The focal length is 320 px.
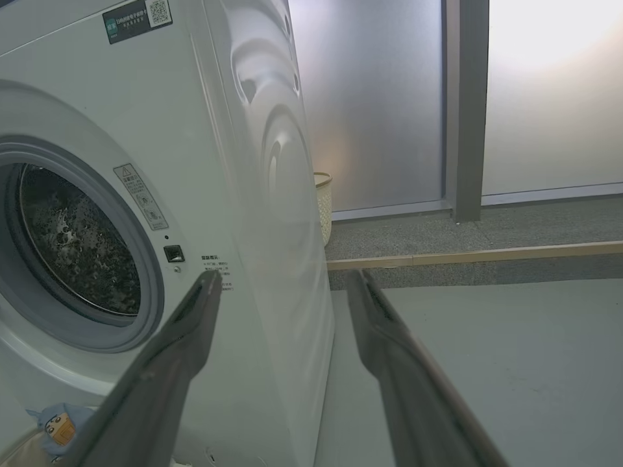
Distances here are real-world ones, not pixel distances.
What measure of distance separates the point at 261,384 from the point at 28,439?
424mm

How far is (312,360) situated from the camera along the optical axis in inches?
24.45

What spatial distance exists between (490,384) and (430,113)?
887 mm

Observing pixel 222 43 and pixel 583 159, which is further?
pixel 583 159

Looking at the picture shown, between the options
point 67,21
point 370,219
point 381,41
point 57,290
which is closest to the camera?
point 67,21

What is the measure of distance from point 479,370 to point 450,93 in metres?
0.87

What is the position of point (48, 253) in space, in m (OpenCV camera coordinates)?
(-0.463, 0.036, 0.520)

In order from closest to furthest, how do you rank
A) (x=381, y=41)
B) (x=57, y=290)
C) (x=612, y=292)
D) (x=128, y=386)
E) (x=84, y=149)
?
1. (x=128, y=386)
2. (x=84, y=149)
3. (x=57, y=290)
4. (x=612, y=292)
5. (x=381, y=41)

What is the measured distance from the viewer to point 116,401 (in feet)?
0.19

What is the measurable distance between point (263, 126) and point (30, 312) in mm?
480

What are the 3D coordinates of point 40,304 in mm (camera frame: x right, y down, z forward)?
(-454, 120, 492)

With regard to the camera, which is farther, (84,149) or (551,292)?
(551,292)

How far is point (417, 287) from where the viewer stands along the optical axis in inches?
41.59

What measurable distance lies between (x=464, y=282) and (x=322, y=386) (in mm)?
584

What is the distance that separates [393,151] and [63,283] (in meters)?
1.11

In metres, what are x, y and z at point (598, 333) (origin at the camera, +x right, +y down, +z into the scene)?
(0.675, 0.237, 0.788)

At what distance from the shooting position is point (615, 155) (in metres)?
1.13

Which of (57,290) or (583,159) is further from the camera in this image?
(583,159)

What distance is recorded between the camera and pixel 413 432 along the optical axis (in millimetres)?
65

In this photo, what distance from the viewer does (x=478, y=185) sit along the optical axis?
44.50 inches

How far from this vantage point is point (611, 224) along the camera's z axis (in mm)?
1008

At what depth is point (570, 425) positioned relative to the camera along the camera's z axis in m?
0.60

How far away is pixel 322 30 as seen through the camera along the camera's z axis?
1100 millimetres
